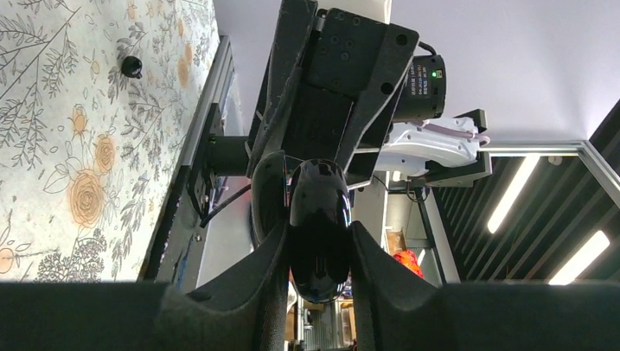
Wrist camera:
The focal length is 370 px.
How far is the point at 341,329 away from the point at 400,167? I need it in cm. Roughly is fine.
375 centimeters
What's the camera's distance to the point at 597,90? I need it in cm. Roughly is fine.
86 centimeters
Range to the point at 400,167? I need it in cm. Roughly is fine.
55 centimeters
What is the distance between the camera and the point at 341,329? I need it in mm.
3907 millimeters
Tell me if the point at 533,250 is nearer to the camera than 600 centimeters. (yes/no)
Yes
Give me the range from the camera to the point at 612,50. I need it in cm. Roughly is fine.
78 centimeters
